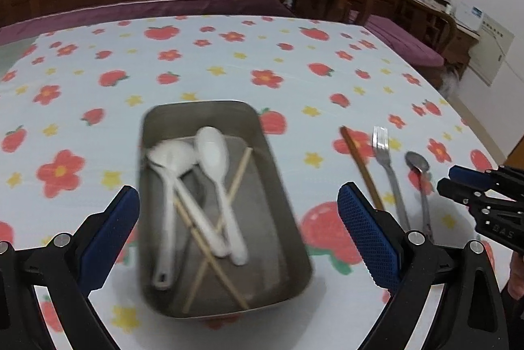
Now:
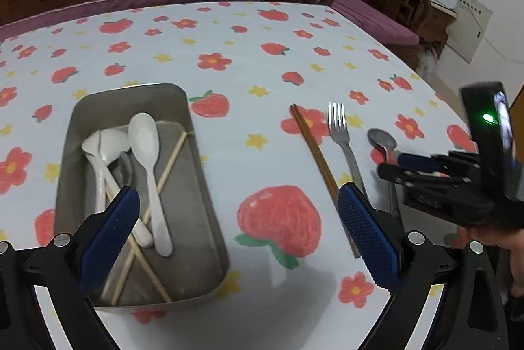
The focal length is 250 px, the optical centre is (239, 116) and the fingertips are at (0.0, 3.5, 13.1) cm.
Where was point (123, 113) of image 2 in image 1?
[185, 125]
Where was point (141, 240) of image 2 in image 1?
[217, 250]
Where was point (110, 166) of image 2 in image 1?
[181, 178]
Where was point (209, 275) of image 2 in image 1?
[278, 283]
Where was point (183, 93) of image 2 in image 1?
[254, 111]
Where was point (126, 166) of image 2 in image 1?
[198, 179]
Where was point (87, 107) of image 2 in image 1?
[154, 117]
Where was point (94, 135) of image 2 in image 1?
[161, 146]
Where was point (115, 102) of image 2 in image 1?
[181, 114]
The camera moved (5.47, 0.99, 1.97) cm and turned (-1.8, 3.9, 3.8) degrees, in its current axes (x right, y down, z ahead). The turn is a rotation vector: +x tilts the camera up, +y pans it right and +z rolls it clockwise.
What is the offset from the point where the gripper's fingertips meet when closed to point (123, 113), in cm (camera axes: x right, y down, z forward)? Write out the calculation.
In image 1: (185, 125)
Lens distortion: too large to triangulate
Estimated depth ≈ 26.2 cm
Right of the camera ≈ -13.1 cm
Down from the camera ≈ -0.4 cm
From the fingertips = (right, down, depth) − fingertips = (-13.1, -0.4, 26.2) − (0.0, 3.5, 13.1) = (-13.1, -3.9, 13.1) cm
Between the fingers? no
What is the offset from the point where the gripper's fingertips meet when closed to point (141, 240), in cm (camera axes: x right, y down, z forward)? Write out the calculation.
In image 1: (217, 250)
Lens distortion: too large to triangulate
Estimated depth ≈ 17.4 cm
Right of the camera ≈ -7.9 cm
Down from the camera ≈ 10.0 cm
From the fingertips = (right, down, depth) − fingertips = (-7.9, 10.0, 17.4) − (0.0, 3.5, 13.1) = (-7.9, 6.5, 4.3) cm
Between the fingers? no
